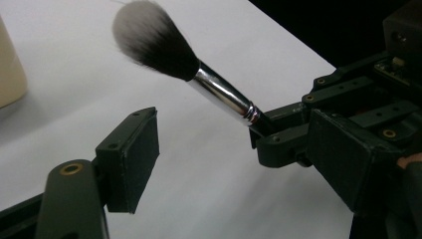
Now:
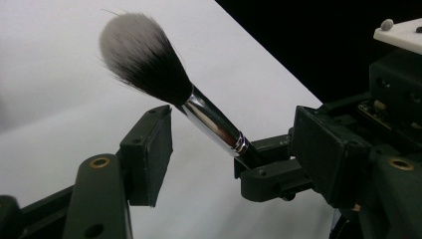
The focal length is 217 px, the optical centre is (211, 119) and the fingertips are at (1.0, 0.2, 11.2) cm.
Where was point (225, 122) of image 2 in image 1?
[235, 94]
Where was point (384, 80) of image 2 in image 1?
[400, 34]
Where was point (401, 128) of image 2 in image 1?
[420, 83]
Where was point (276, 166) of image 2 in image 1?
[289, 132]
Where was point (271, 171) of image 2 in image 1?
[284, 137]
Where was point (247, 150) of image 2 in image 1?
[259, 119]
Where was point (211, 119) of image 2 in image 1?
[220, 92]
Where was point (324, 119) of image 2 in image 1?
[339, 84]
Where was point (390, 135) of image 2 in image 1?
[409, 91]
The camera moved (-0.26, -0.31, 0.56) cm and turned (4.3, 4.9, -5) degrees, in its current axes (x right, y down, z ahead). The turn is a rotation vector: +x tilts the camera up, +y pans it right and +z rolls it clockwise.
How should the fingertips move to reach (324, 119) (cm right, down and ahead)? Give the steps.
Match in image 1: (339, 84)
Lens distortion: small
With the camera's turn undone = (339, 84) rotated by (-4.3, -4.9, 5) degrees = (316, 112)
Parallax in x = 316 - 324 = -8 px, too small to triangulate
Depth by eye ~ 8.7 cm
Right of the camera = (x - centre x) * depth / focal length = (324 - 211) * 8.7 / 217 = 4.5 cm
Down from the camera = (y - centre y) * depth / focal length = (119 - 119) * 8.7 / 217 = 0.0 cm
Offset = (right, down, depth) - fingertips = (4.5, 0.0, 8.7) - (1.0, 0.2, 11.2) = (3.5, -0.2, -2.5) cm
Is that point where the fingertips would close? maybe
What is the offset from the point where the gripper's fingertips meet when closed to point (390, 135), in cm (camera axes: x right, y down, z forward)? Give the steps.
Match in image 1: (409, 91)
Lens distortion: small
With the camera's turn undone = (409, 91) rotated by (-4.3, -4.9, 5) degrees = (378, 124)
Parallax in x = 378 - 390 = -12 px
Pixels from centre = 378 - 211 = 167 px
Depth = (focal length * move right - pixels from centre * move ahead) / parallax = (217 * (-0.26) - 167 * 0.56) / (-12) = (-56.42 - 93.52) / (-12) = -149.94 / (-12) = 12.5 cm
Right of the camera ~ 10.5 cm
Down from the camera ~ 0.9 cm
Offset = (right, down, depth) - fingertips = (10.5, 0.9, 12.5) - (1.0, 0.2, 11.2) = (9.5, 0.7, 1.3) cm
Is that point where the fingertips would close? no
